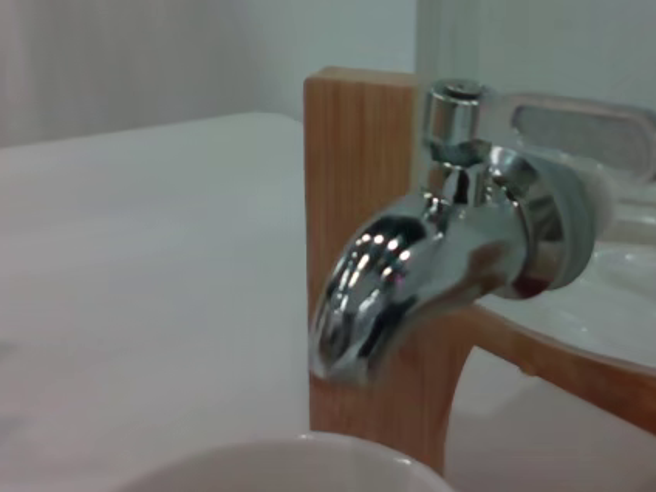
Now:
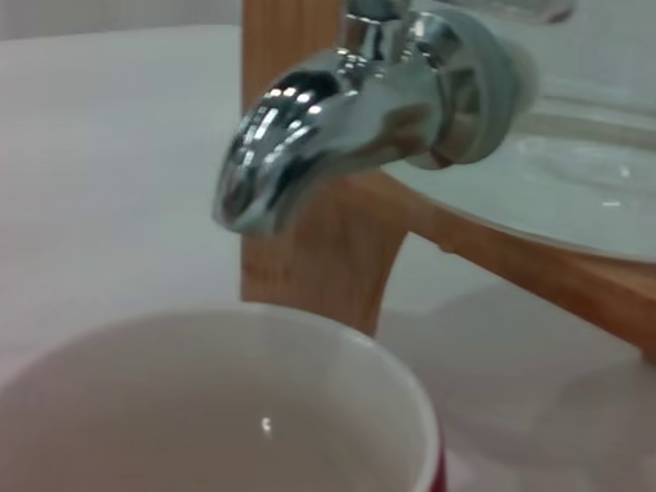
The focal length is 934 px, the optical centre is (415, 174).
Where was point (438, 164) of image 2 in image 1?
[522, 294]
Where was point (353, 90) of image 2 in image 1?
[439, 233]
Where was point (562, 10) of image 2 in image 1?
out of view
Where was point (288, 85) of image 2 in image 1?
[377, 231]
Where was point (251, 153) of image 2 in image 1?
[346, 299]
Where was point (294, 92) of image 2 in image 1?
[384, 238]
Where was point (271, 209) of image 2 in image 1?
[366, 355]
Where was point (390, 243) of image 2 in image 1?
[459, 356]
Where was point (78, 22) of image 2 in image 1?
[113, 114]
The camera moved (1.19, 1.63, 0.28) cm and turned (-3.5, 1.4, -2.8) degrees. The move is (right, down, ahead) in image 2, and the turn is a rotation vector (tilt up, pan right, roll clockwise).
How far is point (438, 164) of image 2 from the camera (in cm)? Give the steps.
Same point in image 1: (522, 294)
Lens distortion: small
With the camera's turn undone = (522, 294) rotated by (3.5, -1.4, 2.8) degrees = (494, 241)
Parallax in y = 241 - 164 = 77 px
Pixels from centre = 241 - 174 = 67 px
Depth = (focal length * move down - pixels from centre * move ahead) / parallax = (934 * 1.63 - 67 * 0.28) / 77 = (1522.42 - 18.76) / 77 = 1503.66 / 77 = 19.5 cm
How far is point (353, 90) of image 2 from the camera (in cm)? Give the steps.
Same point in image 1: (439, 233)
Lens distortion: small
With the camera's turn undone = (439, 233) rotated by (3.5, -1.4, 2.8) degrees = (415, 176)
Parallax in y = 176 - 90 = 86 px
Pixels from centre = 176 - 174 = 2 px
Depth = (focal length * move down - pixels from centre * move ahead) / parallax = (934 * 1.63 - 2 * 0.28) / 86 = (1522.42 - 0.56) / 86 = 1521.86 / 86 = 17.7 cm
